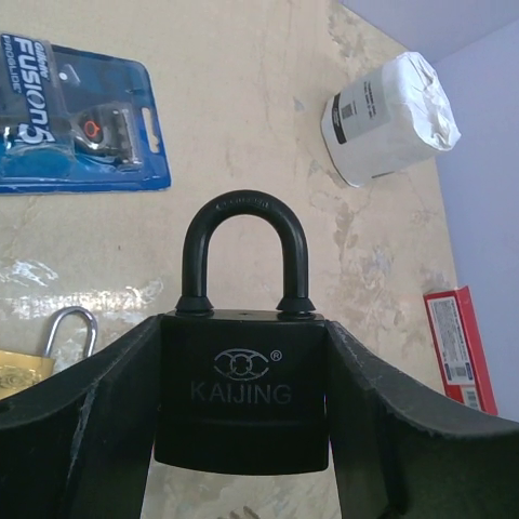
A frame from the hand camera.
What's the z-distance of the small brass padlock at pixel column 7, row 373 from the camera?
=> roughly 226 mm
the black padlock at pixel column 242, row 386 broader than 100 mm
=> no
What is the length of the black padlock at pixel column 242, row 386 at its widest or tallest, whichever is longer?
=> roughly 87 mm
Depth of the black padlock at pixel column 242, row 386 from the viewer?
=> roughly 125 mm
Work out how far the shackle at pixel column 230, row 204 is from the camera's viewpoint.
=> roughly 137 mm
